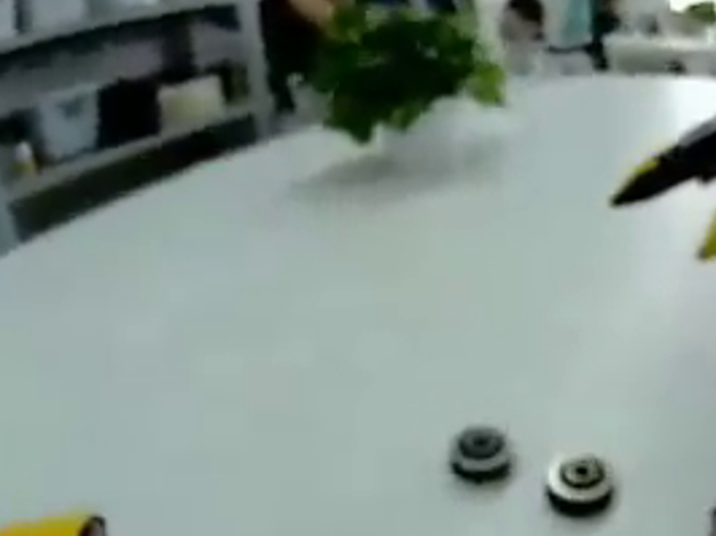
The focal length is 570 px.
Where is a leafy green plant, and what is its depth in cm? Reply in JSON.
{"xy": [386, 63], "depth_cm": 88.2}
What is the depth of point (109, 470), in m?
0.386
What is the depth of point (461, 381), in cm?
45.0
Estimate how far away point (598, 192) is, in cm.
80.1
